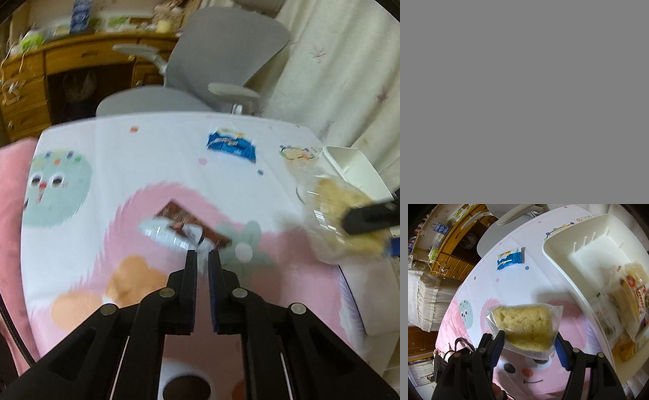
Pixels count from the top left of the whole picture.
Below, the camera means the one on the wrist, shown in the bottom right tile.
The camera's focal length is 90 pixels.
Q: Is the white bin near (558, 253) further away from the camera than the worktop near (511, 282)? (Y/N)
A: N
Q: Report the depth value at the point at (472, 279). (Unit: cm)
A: approximately 28.5 cm
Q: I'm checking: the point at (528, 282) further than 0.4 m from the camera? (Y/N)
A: N
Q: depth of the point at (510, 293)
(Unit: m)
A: approximately 0.228 m
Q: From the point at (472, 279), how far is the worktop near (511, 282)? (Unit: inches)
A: approximately 7.2 in
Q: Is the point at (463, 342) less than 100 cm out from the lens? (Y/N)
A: Y
